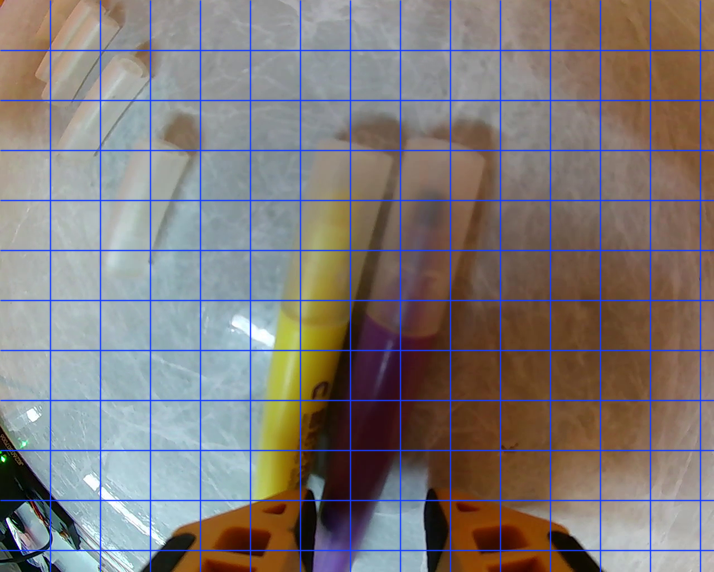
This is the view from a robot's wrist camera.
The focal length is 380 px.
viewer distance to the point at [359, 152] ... 7.0 cm.
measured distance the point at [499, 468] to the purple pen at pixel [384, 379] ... 4.5 cm.
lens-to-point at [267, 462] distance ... 8.8 cm.
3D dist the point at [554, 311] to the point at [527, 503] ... 5.7 cm.
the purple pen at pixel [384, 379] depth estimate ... 7.3 cm.
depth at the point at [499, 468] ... 8.8 cm.
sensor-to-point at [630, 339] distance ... 7.1 cm.
